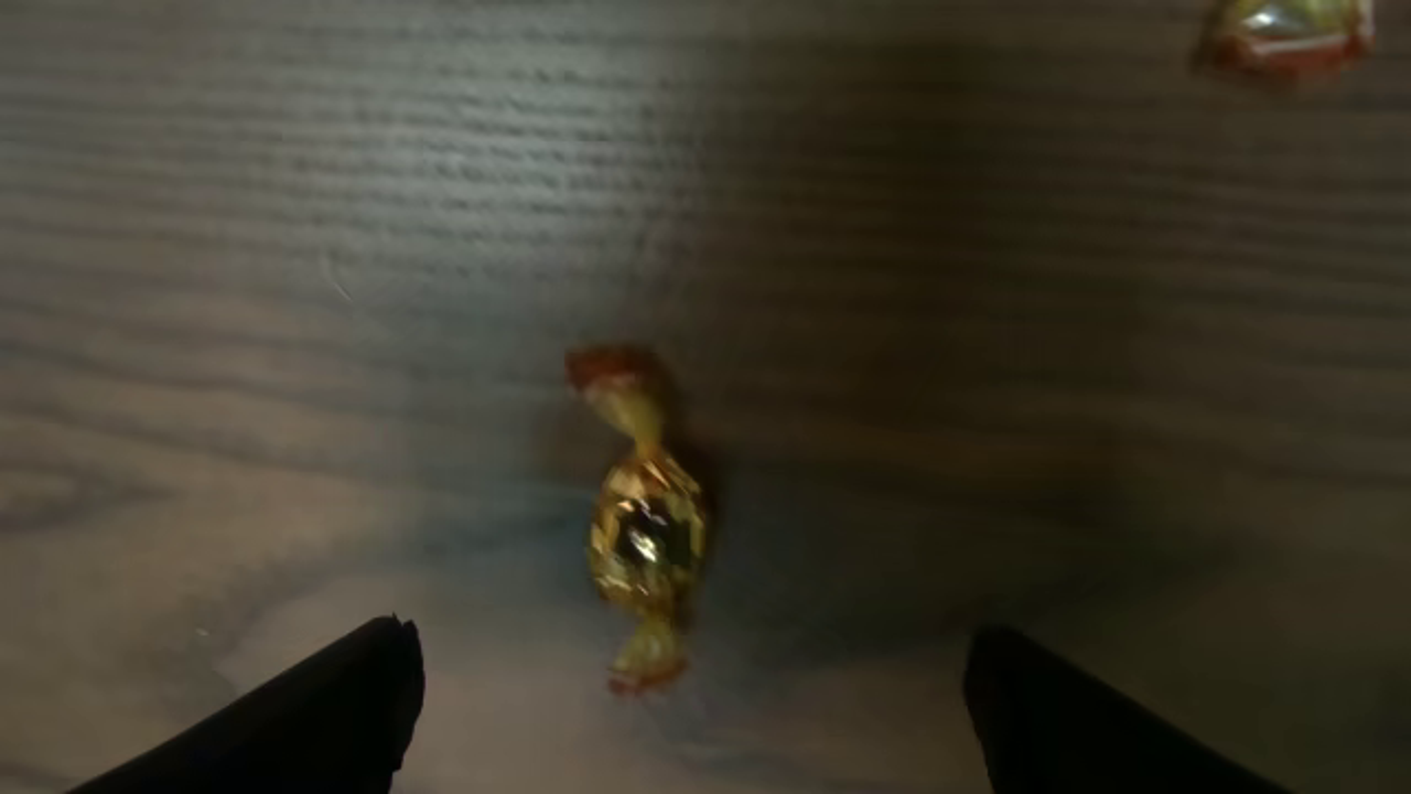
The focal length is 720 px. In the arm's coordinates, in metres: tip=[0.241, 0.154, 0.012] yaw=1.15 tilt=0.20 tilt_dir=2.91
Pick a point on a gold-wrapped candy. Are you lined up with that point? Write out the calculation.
Gold-wrapped candy: pixel (642, 530)
Spot straight below the gripper: (709, 557)
Gap right in the picture ≈ -0.011 m
Gap up in the picture ≈ 0.006 m
Picture right, in the arm's axes = (cos(yaw), sin(yaw)) = (cos(1.15), sin(1.15)) = (0.408, 0.913)
Picture up, in the arm's axes = (-sin(yaw), cos(yaw)) = (-0.913, 0.408)
Move = gap right × picture right + gap up × picture up = -0.011 × (0.408, 0.913) + 0.006 × (-0.913, 0.408) = (-0.010, -0.008) m
Goal = tip + move = (0.241, 0.154) + (-0.010, -0.008) = (0.231, 0.146) m
Length of the move = √((-0.010)² + (-0.008)²) = 0.013 m
Lined up (within 0.02 m)? 0.013 < 0.02, so yes
